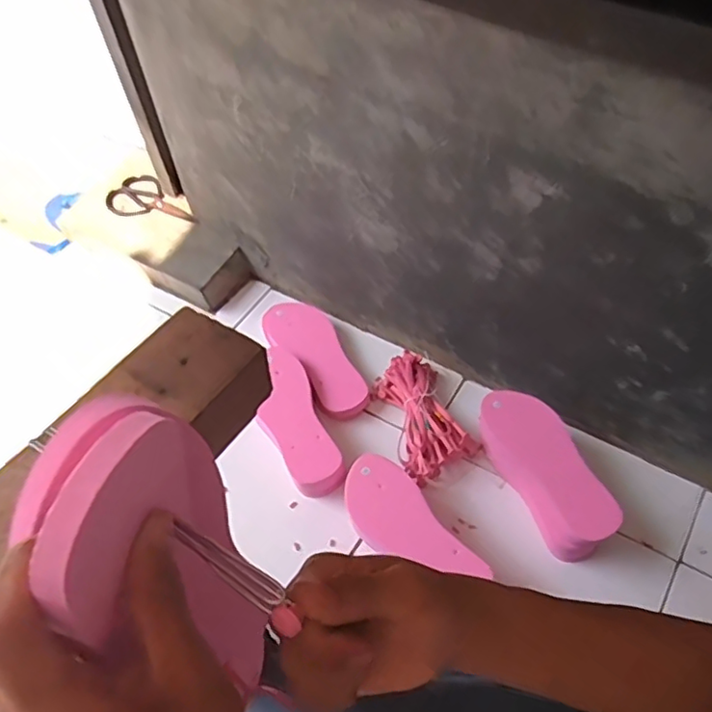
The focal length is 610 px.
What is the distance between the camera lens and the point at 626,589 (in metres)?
0.750

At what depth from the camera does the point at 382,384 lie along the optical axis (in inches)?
37.56

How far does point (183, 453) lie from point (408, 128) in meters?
0.579

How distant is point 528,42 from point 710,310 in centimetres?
33.5

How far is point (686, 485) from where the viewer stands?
0.817 m

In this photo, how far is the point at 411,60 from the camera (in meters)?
0.677

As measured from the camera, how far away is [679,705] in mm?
331

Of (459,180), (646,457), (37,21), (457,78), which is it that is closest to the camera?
(457,78)

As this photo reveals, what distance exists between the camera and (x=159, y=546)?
23.4 cm

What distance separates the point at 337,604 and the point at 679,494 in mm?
742

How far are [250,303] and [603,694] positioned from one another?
35.81 inches

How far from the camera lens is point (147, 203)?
3.834 feet

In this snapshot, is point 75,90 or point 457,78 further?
point 75,90

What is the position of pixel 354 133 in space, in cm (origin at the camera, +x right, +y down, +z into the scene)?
(0.1, -26.8, 78.2)

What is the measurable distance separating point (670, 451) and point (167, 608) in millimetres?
776

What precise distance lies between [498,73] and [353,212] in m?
0.308

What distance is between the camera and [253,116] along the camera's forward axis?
0.869m

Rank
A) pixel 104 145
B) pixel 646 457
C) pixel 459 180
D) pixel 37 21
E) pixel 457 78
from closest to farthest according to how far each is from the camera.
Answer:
pixel 457 78 < pixel 459 180 < pixel 646 457 < pixel 104 145 < pixel 37 21

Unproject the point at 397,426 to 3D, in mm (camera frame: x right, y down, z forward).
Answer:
(64, 109, 927)

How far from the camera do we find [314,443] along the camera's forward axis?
2.835 feet

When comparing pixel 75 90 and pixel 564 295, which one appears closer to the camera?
pixel 564 295

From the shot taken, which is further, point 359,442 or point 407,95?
point 359,442

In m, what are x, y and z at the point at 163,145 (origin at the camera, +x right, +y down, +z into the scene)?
(-0.303, -0.333, 1.062)
